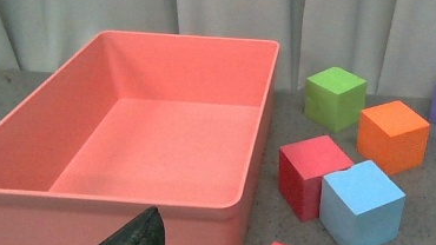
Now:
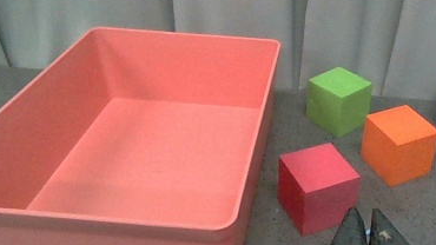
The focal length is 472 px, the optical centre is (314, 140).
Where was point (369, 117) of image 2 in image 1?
[364, 111]
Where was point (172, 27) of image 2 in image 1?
[176, 30]
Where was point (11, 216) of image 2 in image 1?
[34, 198]
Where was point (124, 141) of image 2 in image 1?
[132, 138]
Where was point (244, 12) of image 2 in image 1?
[244, 15]
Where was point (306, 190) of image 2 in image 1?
[305, 177]
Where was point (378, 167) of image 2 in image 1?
[373, 159]
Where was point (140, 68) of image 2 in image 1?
[146, 69]
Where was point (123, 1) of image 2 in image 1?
[129, 6]
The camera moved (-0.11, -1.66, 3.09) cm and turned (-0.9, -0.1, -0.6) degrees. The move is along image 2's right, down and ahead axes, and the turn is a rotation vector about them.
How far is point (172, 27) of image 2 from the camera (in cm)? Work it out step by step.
Match in image 1: (176, 30)
Lens distortion: small
Without the rotation = (176, 30) rotated by (0.9, 0.1, 0.6) degrees = (178, 21)
Parallax in x = 178 - 172 = 6 px, too small to triangulate
Depth by eye ≈ 68.1 cm
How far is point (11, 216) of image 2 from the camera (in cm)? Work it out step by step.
Match in image 1: (34, 198)
Lens distortion: small
Without the rotation = (34, 198) rotated by (0.9, 0.1, 0.6) degrees = (35, 188)
Parallax in y = 188 - 216 = -28 px
Pixels from centre = 188 - 140 = 48 px
Depth = (focal length × move down - pixels from centre × move ahead) / parallax = (472 × (-1.66) - 48 × 3.09) / (-28) = (-783.52 - 148.32) / (-28) = -931.84 / (-28) = 33.3 cm
